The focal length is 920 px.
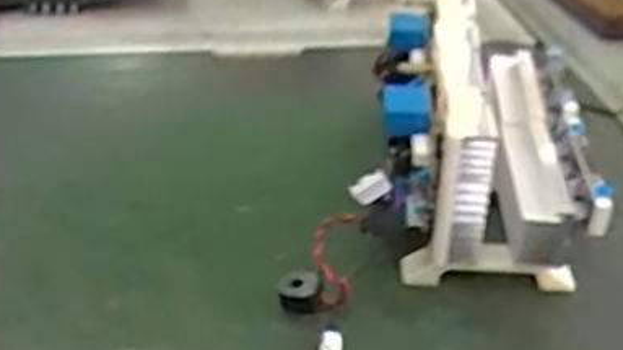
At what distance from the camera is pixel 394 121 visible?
56.6cm

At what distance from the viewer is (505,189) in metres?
0.634

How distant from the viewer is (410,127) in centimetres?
57.2

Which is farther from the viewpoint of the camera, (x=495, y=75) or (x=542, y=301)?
(x=495, y=75)

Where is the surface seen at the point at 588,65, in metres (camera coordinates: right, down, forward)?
(0.277, -0.109, 0.915)

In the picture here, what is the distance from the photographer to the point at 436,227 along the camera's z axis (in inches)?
21.95

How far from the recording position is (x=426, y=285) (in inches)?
22.90

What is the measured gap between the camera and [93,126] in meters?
0.841

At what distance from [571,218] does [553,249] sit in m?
0.022

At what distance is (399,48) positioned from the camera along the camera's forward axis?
67.3 centimetres

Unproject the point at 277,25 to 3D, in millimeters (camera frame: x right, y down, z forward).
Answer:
(-36, -158, 978)

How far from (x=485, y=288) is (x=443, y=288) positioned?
2.7 centimetres

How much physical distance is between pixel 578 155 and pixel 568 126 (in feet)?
0.088

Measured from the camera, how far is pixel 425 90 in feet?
1.916

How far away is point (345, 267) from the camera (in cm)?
58.5

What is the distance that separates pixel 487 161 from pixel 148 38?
0.486 meters

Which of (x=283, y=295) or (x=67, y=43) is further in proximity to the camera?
(x=67, y=43)

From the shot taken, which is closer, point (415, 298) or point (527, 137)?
point (415, 298)

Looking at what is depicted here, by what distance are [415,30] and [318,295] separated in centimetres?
22.4

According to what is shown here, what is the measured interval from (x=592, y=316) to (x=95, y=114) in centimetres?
48.2

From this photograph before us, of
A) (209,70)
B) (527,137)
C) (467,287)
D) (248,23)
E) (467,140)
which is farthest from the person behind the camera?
(248,23)

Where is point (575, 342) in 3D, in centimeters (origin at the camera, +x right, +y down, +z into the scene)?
(16.0, 10.2, 55.3)

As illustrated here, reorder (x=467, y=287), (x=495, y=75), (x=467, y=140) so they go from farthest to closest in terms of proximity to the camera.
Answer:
(x=495, y=75) > (x=467, y=287) > (x=467, y=140)
